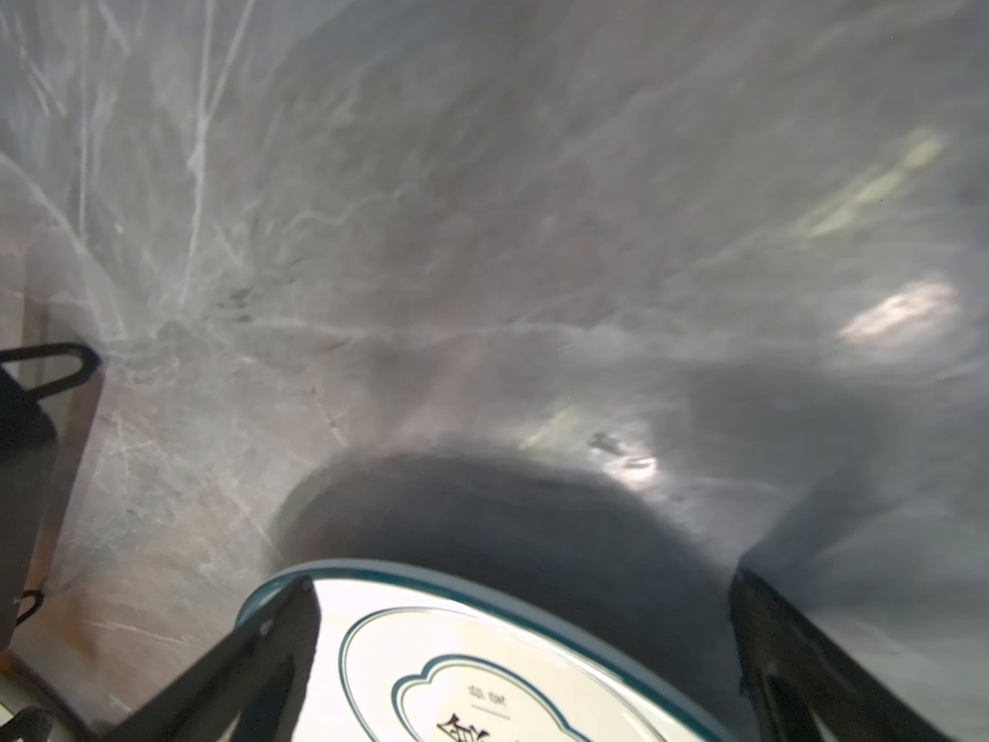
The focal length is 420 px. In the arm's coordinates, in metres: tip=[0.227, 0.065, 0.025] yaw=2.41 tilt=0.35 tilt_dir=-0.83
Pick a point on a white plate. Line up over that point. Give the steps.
White plate: pixel (445, 660)
Spot straight below the gripper: (553, 532)
Offset right in the image ~ -0.033 m
Offset up in the image ~ -0.055 m
Image right, in the arm's axes = (cos(yaw), sin(yaw)) = (cos(2.41), sin(2.41)) = (-0.744, 0.668)
Image up, in the arm's axes = (-sin(yaw), cos(yaw)) = (-0.668, -0.744)
Move = offset right * image right + offset up * image up = -0.033 * (-0.744, 0.668) + (-0.055) * (-0.668, -0.744) = (0.061, 0.019) m
New position = tip + move = (0.227, 0.065) + (0.061, 0.019) = (0.288, 0.084) m
Distance to move = sqrt(0.061**2 + 0.019**2) = 0.064 m
Lined up before the move (within 0.02 m)? 0.064 >= 0.02, so no
